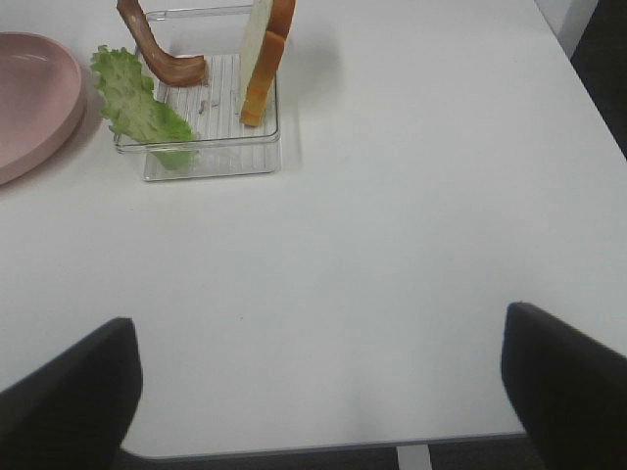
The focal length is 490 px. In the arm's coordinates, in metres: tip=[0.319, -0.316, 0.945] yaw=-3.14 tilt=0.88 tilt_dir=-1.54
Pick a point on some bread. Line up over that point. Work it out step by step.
Bread: at (268, 24)
Spot straight below the gripper: (315, 434)
Gap right in the image ≈ -0.034 m
Gap up in the image ≈ 0.281 m
Image right, in the arm's axes = (cos(yaw), sin(yaw)) = (cos(-3.14), sin(-3.14)) = (-1.000, -0.002)
Image up, in the arm's axes = (-sin(yaw), cos(yaw)) = (0.002, -1.000)
Move = gap right × image right + gap up × image up = -0.034 × (-1.000, -0.002) + 0.281 × (0.002, -1.000) = (0.035, -0.281) m
New position = tip + move = (0.319, -0.316) + (0.035, -0.281) = (0.354, -0.597) m
Distance to move = √(0.035² + (-0.281)²) = 0.283 m
Lined up already (within 0.02 m)? 0.283 ≥ 0.02, so no
